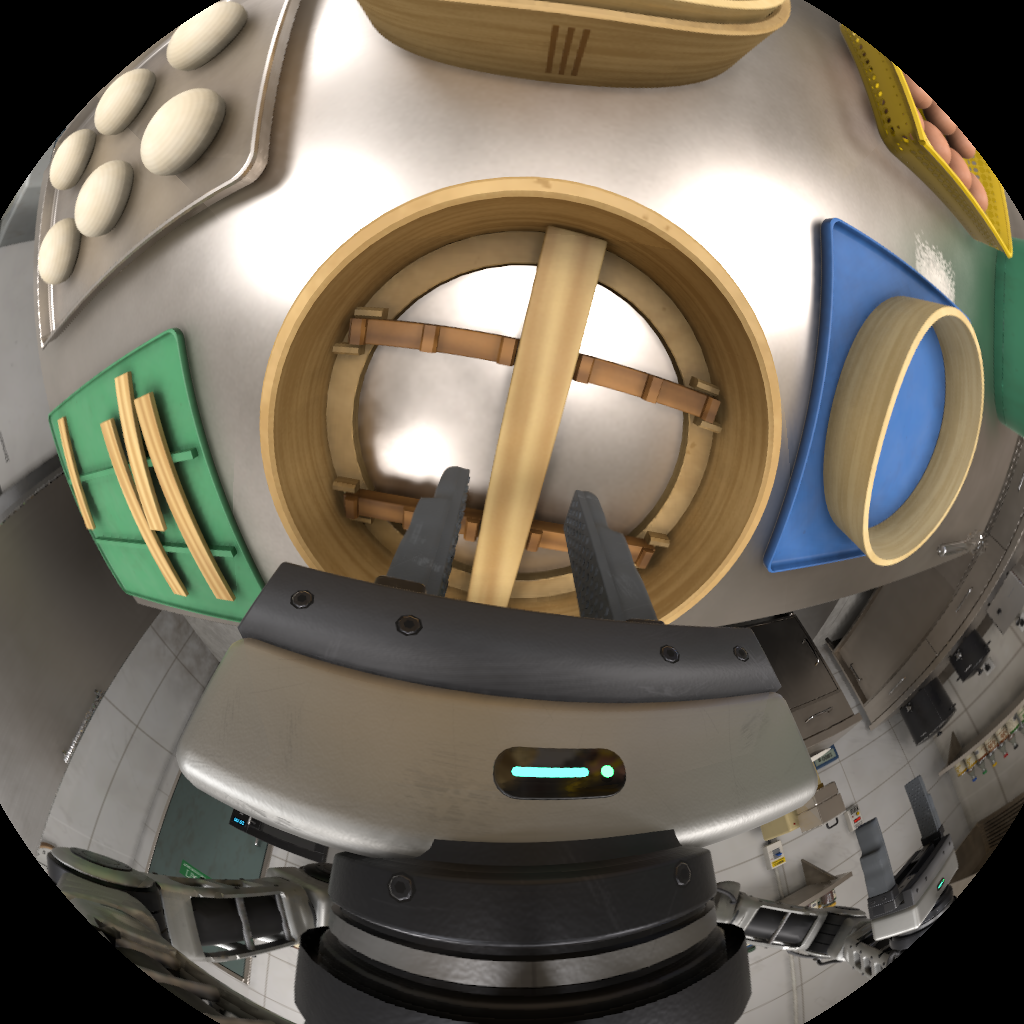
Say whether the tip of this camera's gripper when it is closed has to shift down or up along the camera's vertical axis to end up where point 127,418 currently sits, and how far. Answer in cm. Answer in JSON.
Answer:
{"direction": "up", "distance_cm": 7.9}

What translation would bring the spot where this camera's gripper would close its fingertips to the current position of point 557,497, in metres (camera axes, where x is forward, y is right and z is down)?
(0.085, 0.028, -0.004)

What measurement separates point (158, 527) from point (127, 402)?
12.6cm

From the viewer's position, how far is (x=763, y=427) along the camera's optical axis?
14.2 centimetres

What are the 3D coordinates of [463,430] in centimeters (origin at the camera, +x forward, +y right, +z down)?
(21.3, -3.0, -5.0)

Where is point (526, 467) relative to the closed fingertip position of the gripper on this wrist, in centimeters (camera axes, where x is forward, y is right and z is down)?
(4.3, 0.5, -1.9)

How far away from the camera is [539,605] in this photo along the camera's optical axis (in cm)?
26.5

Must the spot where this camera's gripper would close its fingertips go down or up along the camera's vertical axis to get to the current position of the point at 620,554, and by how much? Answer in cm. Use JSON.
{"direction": "down", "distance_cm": 2.0}

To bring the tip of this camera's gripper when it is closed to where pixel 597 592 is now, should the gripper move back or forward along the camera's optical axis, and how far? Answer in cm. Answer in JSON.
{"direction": "back", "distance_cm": 5.2}

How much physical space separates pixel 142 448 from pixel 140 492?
0.049m

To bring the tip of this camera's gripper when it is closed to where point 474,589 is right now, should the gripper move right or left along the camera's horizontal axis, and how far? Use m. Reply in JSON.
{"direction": "left", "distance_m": 0.029}

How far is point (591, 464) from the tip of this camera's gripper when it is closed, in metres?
0.090

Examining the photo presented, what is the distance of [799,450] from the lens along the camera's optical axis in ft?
0.681

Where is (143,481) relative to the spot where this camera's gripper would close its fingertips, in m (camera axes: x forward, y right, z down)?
(0.052, -0.351, -0.023)

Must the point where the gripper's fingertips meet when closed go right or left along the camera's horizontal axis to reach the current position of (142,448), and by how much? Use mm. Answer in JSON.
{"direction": "left", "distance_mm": 341}

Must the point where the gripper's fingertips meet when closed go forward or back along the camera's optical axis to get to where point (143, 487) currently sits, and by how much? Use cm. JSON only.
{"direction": "forward", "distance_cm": 5.5}

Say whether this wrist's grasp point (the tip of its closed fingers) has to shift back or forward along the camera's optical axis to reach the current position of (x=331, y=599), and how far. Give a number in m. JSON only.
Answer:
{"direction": "back", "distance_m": 0.095}

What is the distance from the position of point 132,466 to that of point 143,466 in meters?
0.024

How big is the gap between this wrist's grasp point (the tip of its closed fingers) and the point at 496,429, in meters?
0.076

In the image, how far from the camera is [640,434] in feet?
0.697
